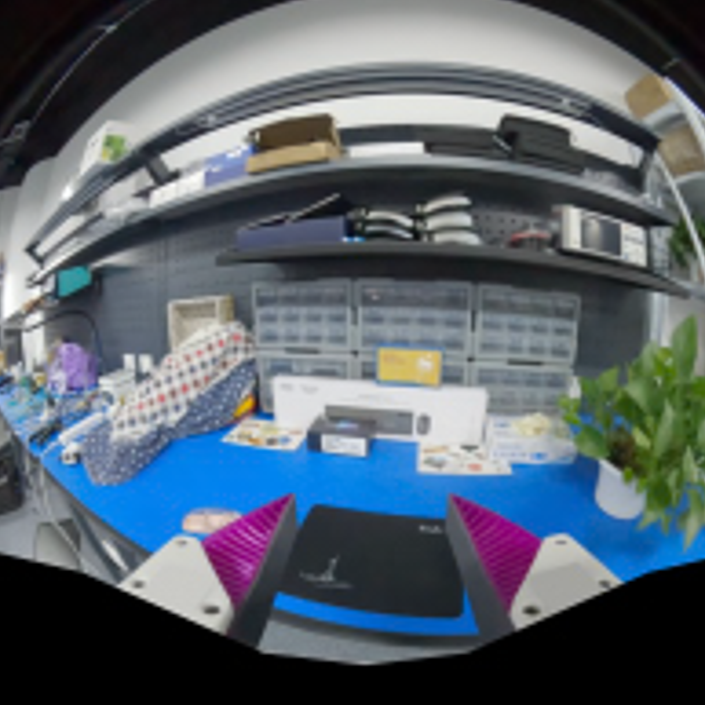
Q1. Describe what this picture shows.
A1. A gripper with purple ridged fingers is held over a blue workbench with a black mat, boxes, a leafy plant and a patterned cloth, with clear storage drawers and loaded shelves behind.

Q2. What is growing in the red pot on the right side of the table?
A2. The pot is white, not red, and it holds a leafy green plant.

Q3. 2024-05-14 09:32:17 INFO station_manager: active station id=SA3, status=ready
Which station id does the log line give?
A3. SA3

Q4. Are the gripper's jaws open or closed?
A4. They are open.

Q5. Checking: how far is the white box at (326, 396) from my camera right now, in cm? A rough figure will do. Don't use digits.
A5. seventy-nine centimetres

